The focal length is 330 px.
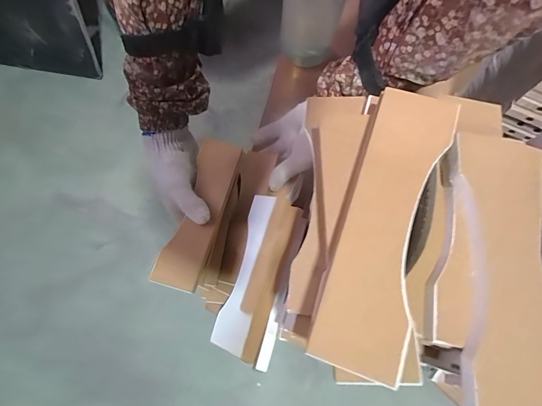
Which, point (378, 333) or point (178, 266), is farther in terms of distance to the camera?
point (178, 266)

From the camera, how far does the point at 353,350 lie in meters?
0.189

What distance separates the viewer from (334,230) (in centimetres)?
24.1

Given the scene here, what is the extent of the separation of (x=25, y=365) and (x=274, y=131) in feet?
1.890

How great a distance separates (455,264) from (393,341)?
87mm

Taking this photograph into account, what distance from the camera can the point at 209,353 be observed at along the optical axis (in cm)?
57.3

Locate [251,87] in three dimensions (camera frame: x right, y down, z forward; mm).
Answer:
(-45, -270, 770)

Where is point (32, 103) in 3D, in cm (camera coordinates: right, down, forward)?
(-54.0, -22.4, 73.5)

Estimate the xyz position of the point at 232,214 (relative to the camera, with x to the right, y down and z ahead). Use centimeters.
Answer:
(-5.3, 1.6, 45.7)

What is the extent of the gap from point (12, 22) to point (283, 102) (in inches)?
21.57

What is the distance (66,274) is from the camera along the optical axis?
604 mm

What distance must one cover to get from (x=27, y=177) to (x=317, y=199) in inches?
25.80

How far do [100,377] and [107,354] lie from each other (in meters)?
0.035

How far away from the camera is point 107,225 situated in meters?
0.640

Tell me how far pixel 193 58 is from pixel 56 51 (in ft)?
1.590

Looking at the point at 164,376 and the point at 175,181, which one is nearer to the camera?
the point at 175,181

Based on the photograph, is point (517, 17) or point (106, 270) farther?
point (106, 270)

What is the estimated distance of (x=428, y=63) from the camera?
29.5cm

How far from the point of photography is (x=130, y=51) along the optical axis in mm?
356

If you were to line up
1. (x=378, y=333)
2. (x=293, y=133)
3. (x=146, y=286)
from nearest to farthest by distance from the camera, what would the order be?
(x=378, y=333), (x=293, y=133), (x=146, y=286)

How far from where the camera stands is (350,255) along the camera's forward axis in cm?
20.8

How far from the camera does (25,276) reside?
598 millimetres

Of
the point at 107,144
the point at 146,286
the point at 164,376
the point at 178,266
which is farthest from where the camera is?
the point at 107,144
